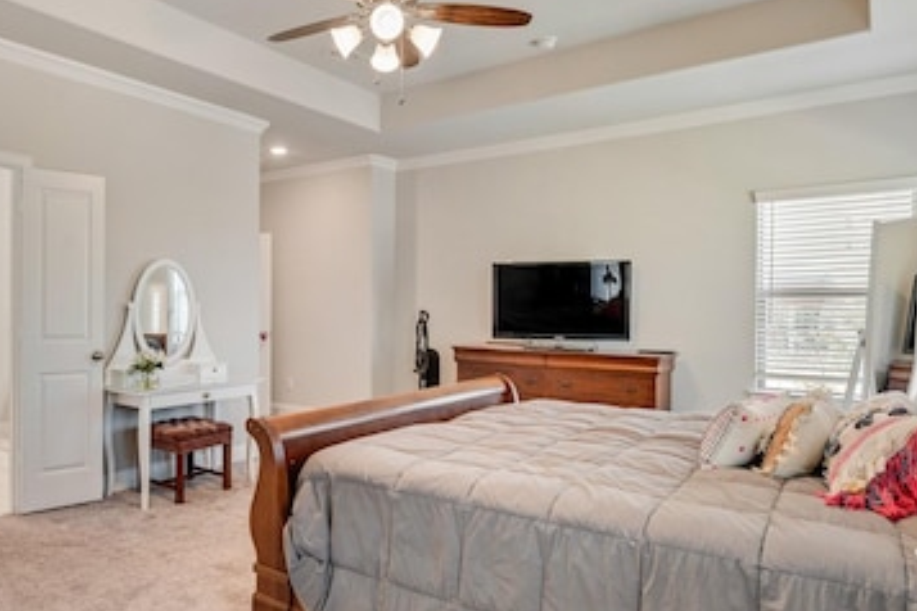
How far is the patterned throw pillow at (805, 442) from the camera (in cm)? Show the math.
Edges: (818, 396), (782, 479)
True size ≈ 28.1 cm
Size in pixels = √((818 - 782)² + (479 - 396)²) = 90 px
Focal length ≈ 700 px
Distance = focal length · true size / size in pixels = 700 · 28.1 / 90 = 218.6 cm
